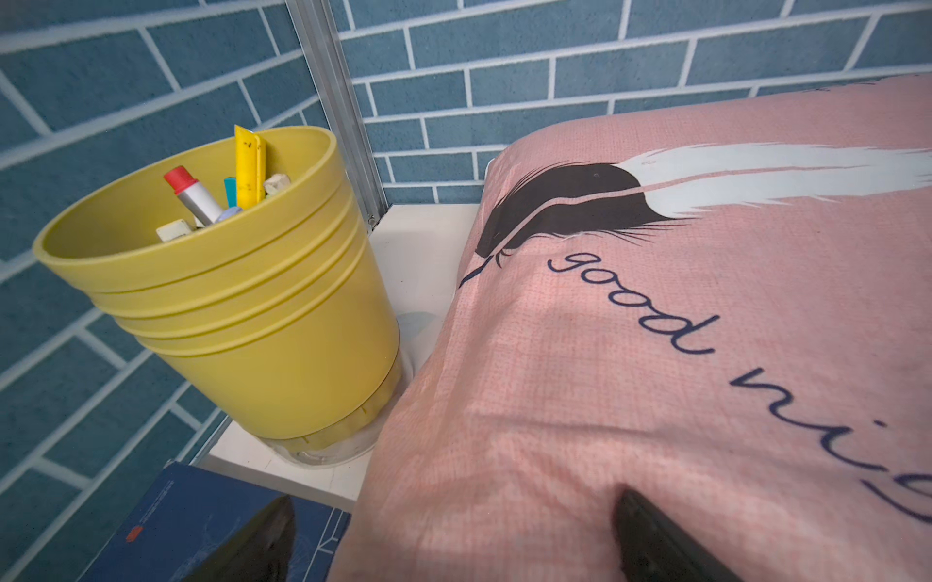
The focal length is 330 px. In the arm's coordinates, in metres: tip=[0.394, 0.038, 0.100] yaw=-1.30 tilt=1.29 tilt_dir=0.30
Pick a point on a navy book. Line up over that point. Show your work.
Navy book: pixel (201, 513)
Spot straight below the gripper: (462, 484)
Error right in the picture ≈ -0.187 m
Error up in the picture ≈ 0.032 m (as if seen from straight overhead; perspective puts the point's pixel below the landing spot)
Picture right, in the arm's axes = (cos(yaw), sin(yaw)) = (cos(-1.30), sin(-1.30)) = (0.267, -0.964)
Picture up, in the arm's axes = (-sin(yaw), cos(yaw)) = (0.964, 0.267)
Move = error right × picture right + error up × picture up = -0.187 × (0.267, -0.964) + 0.032 × (0.964, 0.267) = (-0.019, 0.189) m
Target = tip + move = (0.394, 0.038) + (-0.019, 0.189) = (0.375, 0.227) m
Length of the move = √((-0.019)² + 0.189²) = 0.190 m
Lined up before the move (within 0.02 m)? 0.190 ≥ 0.02, so no
